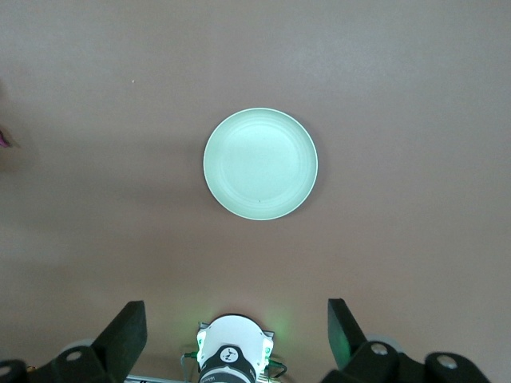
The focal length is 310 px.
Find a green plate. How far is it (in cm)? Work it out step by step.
Location: (259, 153)
Opposite edges: (204, 163), (317, 163)
Size in pixels = 317 - 204 = 113 px
Actual size ≈ 22.4 cm
Depth = focal length × actual size / size in pixels = 310 × 22.4 / 113 = 61.5 cm
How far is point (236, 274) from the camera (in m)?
0.710
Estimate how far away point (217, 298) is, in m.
0.733
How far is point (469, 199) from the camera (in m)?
0.617
